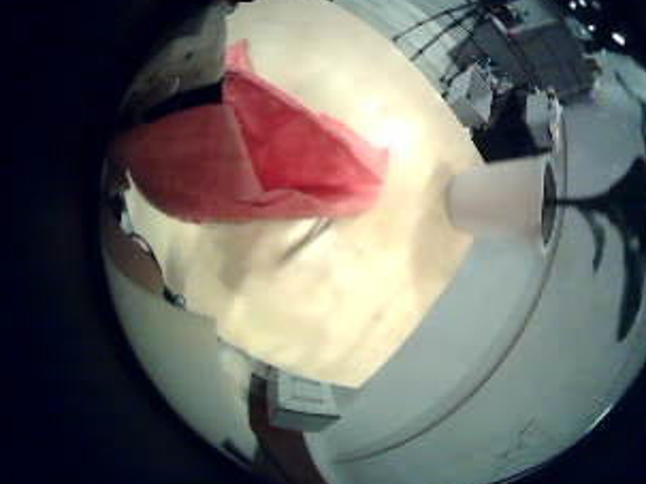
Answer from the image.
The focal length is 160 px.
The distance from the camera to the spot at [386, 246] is 29.4 cm.
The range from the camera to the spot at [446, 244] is 30.2 cm.
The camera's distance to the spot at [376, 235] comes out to 28.7 cm.
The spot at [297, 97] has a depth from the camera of 22.1 cm.
